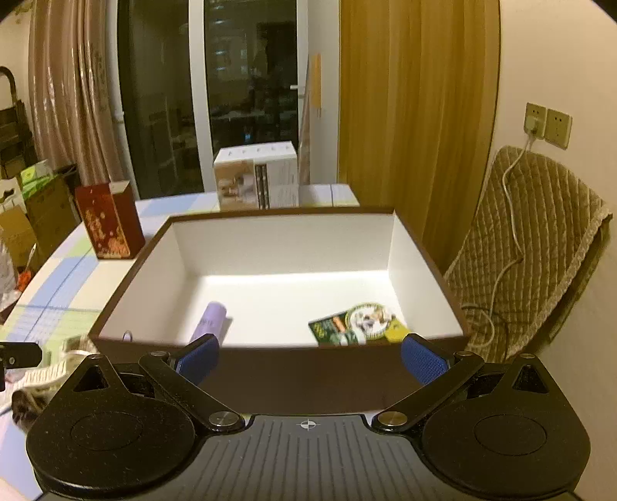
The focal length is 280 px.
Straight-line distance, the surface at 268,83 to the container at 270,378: 172.2 cm.
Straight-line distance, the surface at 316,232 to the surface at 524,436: 39.3 cm.
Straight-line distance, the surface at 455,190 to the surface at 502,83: 40.6 cm.
